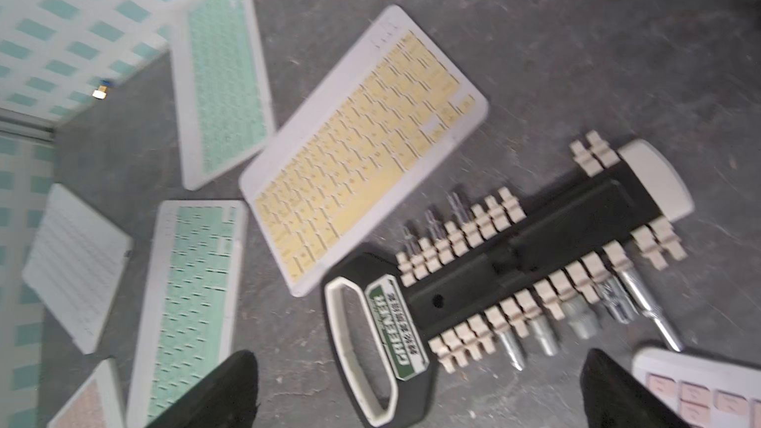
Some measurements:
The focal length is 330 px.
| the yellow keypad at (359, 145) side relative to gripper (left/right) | Left. |
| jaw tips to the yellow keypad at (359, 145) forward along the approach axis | 24.1 cm. |
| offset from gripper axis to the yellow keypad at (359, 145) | Left: 6.1 cm, then down: 2.2 cm. |
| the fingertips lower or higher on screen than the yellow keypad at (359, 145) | Lower. |
